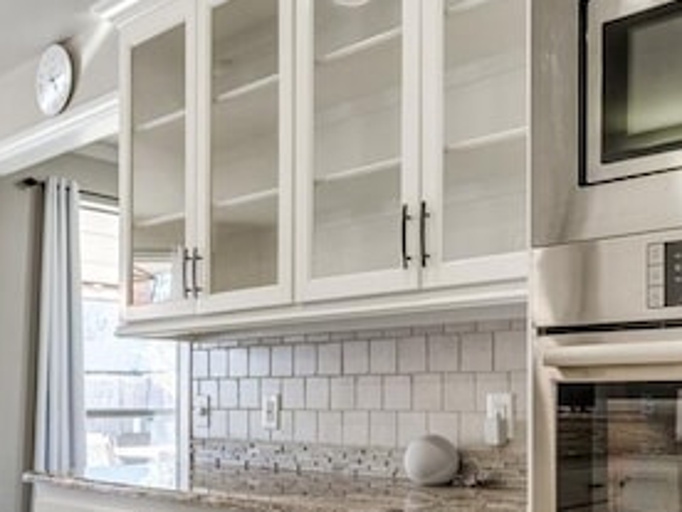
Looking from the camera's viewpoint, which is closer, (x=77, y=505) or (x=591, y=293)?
(x=591, y=293)

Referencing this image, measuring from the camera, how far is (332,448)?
8.53 feet

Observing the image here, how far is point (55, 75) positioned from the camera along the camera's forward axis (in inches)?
156

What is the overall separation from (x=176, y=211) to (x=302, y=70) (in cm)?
64

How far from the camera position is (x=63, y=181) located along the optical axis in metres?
5.09

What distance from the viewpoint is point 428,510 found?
1.72 meters

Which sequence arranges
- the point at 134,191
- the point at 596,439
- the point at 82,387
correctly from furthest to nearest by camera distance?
the point at 82,387
the point at 134,191
the point at 596,439

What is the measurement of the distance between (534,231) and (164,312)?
1.47m

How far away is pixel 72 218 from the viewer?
507 centimetres

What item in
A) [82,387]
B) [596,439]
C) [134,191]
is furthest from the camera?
[82,387]

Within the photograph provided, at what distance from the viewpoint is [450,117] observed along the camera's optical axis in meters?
2.03

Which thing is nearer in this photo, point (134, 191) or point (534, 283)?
point (534, 283)

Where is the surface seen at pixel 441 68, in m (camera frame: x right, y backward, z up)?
(0.23, -2.04, 0.41)

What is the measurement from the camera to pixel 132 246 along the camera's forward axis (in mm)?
2832

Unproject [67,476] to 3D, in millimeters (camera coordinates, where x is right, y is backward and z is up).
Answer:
(-797, -2456, -643)

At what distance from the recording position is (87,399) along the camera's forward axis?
16.9 feet

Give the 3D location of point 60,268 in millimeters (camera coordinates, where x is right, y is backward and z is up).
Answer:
(-1593, -4969, -88)

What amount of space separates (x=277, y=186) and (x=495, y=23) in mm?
714

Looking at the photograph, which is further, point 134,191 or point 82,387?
point 82,387

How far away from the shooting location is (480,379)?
2.27m

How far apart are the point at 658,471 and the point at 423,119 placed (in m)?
1.02

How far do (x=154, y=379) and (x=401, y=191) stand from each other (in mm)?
3761

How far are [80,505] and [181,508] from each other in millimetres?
470
